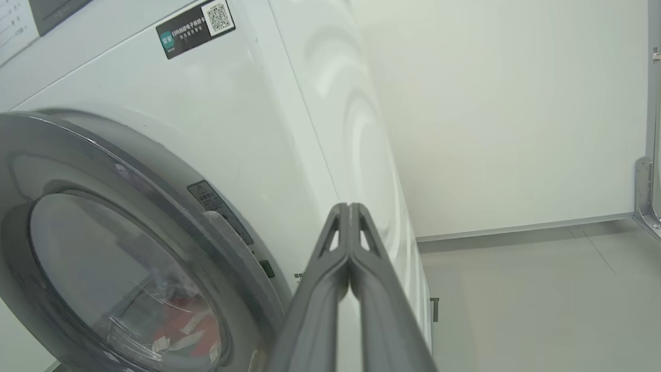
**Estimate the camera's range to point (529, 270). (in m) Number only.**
0.76

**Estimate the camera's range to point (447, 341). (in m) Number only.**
0.64

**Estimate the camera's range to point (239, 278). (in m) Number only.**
0.25

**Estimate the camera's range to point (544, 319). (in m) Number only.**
0.62

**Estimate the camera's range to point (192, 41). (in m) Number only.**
0.20

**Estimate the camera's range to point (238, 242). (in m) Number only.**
0.25

